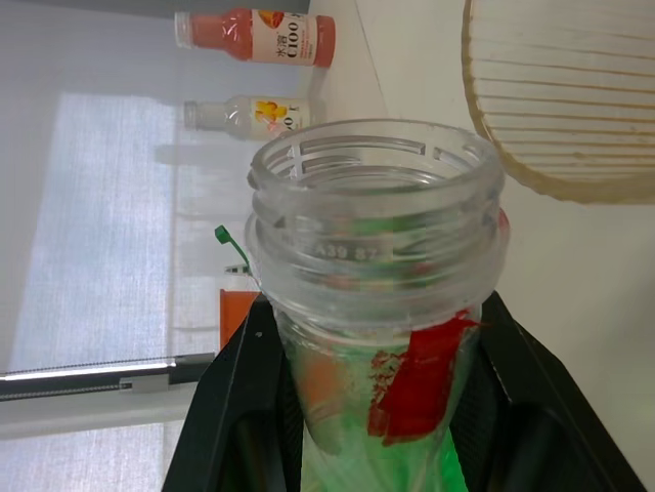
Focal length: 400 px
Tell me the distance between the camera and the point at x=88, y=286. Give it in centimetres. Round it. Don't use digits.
seventy-three centimetres
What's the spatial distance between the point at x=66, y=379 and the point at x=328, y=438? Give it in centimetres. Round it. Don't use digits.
seventy-six centimetres
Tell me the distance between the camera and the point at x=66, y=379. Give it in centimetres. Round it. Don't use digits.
sixty-six centimetres
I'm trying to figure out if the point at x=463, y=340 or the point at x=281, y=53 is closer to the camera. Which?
the point at x=463, y=340
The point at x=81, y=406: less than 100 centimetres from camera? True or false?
true
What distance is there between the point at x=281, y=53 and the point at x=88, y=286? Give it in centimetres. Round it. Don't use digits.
fifty-four centimetres
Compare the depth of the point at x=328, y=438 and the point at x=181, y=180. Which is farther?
the point at x=181, y=180
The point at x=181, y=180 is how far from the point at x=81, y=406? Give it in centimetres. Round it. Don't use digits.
forty-six centimetres
